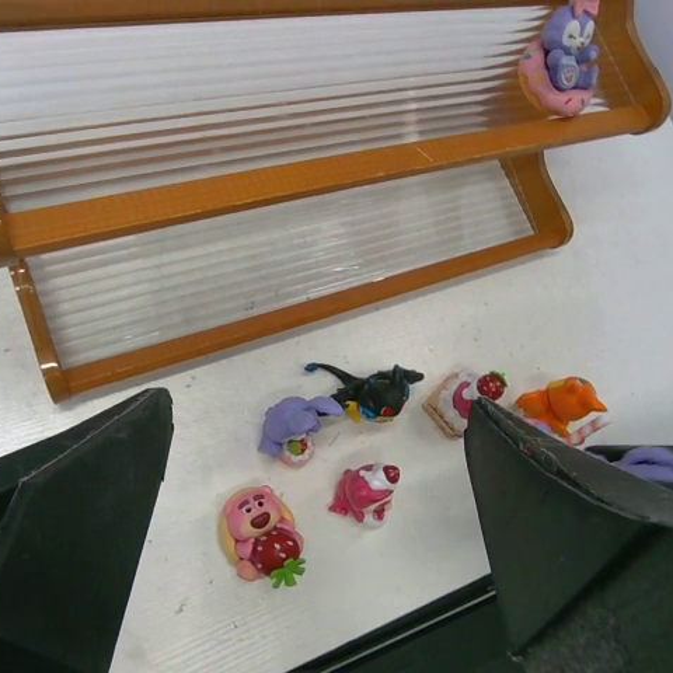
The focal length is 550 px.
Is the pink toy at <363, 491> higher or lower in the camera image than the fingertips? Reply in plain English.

In the camera image, the pink toy at <363, 491> appears lower than the fingertips.

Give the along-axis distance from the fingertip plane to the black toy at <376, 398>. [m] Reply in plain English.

The forward offset of the black toy at <376, 398> from the gripper's fingertips along the tool axis is 0.142 m.

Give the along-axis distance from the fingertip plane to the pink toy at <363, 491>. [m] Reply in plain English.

The forward offset of the pink toy at <363, 491> from the gripper's fingertips along the tool axis is 0.080 m.

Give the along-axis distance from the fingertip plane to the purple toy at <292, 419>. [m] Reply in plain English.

The forward offset of the purple toy at <292, 419> from the gripper's fingertips along the tool axis is 0.111 m.

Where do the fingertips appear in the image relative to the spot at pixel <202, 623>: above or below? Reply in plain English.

In the image, the fingertips are above the spot at pixel <202, 623>.

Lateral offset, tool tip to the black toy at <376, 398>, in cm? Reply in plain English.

For the fingers to line up with the black toy at <376, 398>, the hand should shift 3.3 cm to the right.

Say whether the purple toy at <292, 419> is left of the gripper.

yes

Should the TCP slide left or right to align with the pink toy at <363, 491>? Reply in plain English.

To bring the tool in line with the pink toy at <363, 491>, nudge it right.

